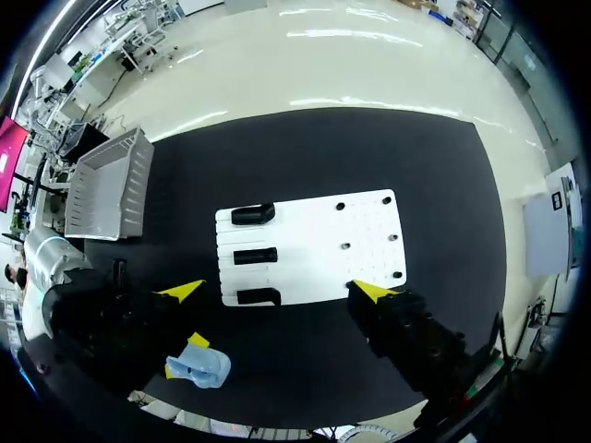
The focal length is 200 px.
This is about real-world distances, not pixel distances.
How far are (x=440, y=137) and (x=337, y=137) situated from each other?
0.823ft

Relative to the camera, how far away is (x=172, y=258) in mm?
306

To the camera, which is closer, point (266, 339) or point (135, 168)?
point (266, 339)

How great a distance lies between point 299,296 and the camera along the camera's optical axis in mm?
271

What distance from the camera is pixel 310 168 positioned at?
315 millimetres

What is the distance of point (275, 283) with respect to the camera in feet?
0.915

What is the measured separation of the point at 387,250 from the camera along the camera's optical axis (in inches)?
10.68

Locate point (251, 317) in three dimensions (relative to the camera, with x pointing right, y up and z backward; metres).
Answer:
(-0.052, -0.159, -0.275)

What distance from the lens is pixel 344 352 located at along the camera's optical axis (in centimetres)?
24.9

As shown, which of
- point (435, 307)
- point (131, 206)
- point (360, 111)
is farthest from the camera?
point (360, 111)

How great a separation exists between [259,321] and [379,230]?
0.234 metres

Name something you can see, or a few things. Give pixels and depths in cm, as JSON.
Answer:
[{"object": "case", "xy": [199, 368], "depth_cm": 8.7}, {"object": "white board", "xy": [323, 235], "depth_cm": 28.6}]

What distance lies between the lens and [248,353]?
0.860 ft

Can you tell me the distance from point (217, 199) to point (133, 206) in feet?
0.609

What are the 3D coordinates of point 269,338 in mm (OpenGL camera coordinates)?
(-24, -194, -266)

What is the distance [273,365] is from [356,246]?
0.239 meters

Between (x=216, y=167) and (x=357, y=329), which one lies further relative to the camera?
(x=216, y=167)

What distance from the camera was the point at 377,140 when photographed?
314 millimetres
